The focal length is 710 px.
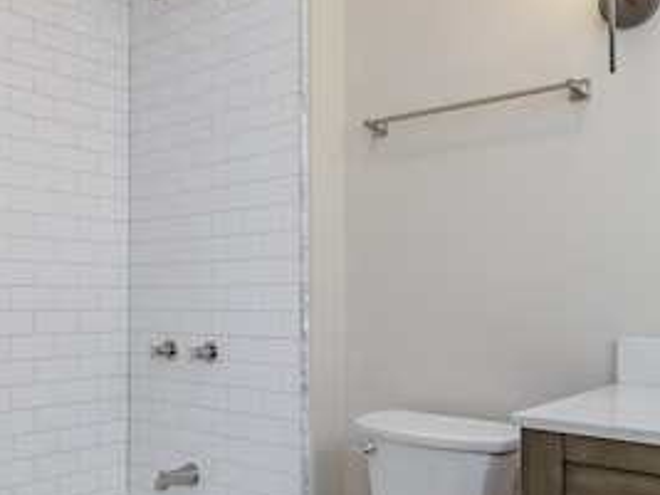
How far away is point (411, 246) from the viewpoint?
6.83 ft

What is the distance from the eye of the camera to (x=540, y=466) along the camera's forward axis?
1269 mm

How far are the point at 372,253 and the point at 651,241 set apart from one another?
0.79m

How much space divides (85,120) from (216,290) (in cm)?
78

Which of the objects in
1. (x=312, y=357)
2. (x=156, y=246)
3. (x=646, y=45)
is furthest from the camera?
(x=156, y=246)

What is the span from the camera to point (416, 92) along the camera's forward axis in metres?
2.10

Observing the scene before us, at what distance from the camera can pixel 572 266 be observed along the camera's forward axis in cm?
177

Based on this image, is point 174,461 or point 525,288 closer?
point 525,288

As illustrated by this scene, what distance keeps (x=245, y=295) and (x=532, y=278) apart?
0.88m

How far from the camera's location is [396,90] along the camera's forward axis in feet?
7.05

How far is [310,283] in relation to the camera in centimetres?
210

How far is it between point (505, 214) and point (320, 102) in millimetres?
674

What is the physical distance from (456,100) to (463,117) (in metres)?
0.06

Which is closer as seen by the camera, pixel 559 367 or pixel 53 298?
pixel 559 367

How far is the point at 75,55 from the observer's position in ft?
8.17

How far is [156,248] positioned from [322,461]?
0.97 meters

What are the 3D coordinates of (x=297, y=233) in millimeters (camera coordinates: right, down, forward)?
(-99, -33, 2120)

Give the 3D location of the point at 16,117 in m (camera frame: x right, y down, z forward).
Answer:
(-1.02, -0.41, 2.31)

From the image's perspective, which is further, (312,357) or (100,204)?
(100,204)

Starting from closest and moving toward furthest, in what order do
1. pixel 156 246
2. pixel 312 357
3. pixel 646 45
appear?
pixel 646 45 → pixel 312 357 → pixel 156 246

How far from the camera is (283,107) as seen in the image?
7.17 feet

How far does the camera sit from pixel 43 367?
232 cm

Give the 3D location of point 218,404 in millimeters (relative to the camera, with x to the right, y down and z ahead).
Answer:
(-367, 520, 2286)
